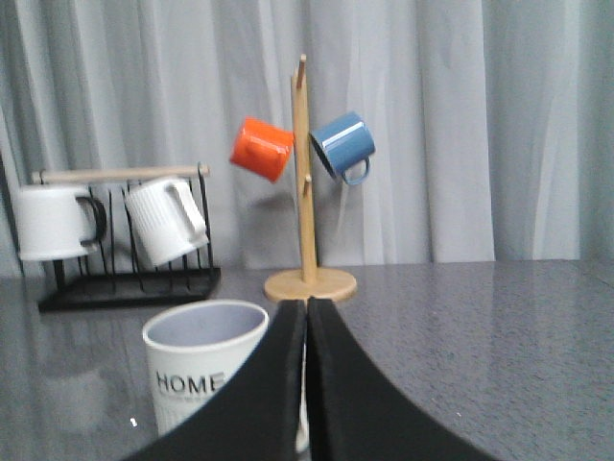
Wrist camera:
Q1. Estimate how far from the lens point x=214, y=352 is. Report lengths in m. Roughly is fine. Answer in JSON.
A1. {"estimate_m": 0.28}

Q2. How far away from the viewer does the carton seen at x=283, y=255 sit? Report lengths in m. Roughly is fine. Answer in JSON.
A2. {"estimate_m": null}

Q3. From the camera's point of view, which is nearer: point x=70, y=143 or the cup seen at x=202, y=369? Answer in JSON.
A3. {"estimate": "cup seen at x=202, y=369"}

